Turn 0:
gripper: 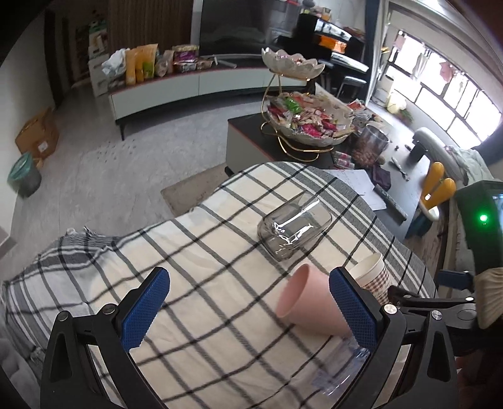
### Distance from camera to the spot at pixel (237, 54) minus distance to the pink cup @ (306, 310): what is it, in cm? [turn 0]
Approximately 118.4 cm

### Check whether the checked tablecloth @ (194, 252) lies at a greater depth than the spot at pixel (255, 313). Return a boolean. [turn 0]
True

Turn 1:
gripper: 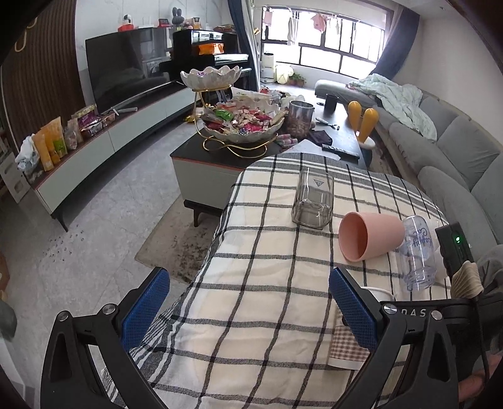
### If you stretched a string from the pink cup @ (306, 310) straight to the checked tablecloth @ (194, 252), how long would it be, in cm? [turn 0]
Approximately 16.8 cm

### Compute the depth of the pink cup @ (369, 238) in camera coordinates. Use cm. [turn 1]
Approximately 22.1 cm

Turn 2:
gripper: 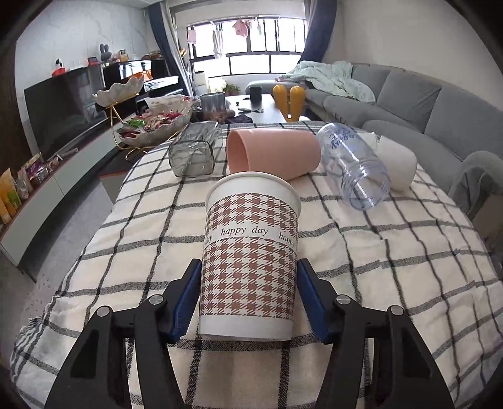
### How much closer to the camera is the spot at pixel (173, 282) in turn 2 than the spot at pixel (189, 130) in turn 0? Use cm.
117.0 cm

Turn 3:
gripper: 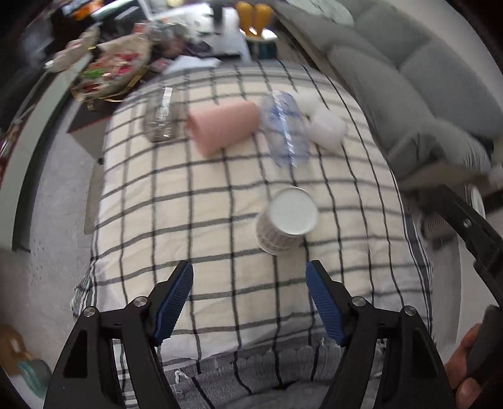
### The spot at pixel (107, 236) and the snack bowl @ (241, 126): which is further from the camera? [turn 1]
The spot at pixel (107, 236)

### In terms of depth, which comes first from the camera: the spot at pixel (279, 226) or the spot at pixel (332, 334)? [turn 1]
The spot at pixel (332, 334)

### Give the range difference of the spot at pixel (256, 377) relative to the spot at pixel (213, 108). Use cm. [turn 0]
Approximately -131.2 cm

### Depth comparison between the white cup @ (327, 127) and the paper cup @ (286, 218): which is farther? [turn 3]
The white cup

